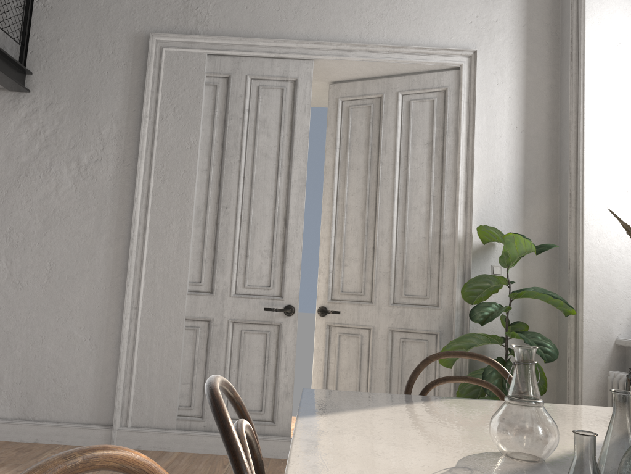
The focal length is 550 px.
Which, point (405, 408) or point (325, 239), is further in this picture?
point (325, 239)

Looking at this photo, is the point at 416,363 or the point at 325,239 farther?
the point at 325,239

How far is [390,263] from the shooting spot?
4021mm

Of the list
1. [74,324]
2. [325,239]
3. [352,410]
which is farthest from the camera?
[325,239]

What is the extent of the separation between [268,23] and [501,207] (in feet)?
7.07

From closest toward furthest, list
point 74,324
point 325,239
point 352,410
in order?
point 352,410, point 74,324, point 325,239

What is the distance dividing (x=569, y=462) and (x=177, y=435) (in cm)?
311

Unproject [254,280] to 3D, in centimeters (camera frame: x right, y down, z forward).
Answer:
(-43, 27, 387)

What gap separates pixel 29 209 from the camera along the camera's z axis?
3.90 meters

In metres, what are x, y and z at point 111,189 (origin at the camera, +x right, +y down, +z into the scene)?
(-1.46, -0.37, 3.91)

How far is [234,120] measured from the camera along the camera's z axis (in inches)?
156

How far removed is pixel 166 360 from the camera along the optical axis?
377cm

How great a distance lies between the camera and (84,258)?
3.85 m

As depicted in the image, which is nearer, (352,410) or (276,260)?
(352,410)

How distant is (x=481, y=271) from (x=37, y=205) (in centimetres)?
318

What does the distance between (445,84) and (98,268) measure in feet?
9.27

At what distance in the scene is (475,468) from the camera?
39.2 inches

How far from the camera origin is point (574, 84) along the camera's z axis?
12.0 feet

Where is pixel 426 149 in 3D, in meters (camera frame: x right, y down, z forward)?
(0.82, -0.68, 4.04)

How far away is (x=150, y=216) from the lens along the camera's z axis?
3.88m

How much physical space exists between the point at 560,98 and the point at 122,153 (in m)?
3.18

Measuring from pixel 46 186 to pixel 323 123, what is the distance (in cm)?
4002

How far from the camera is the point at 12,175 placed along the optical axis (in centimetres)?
393
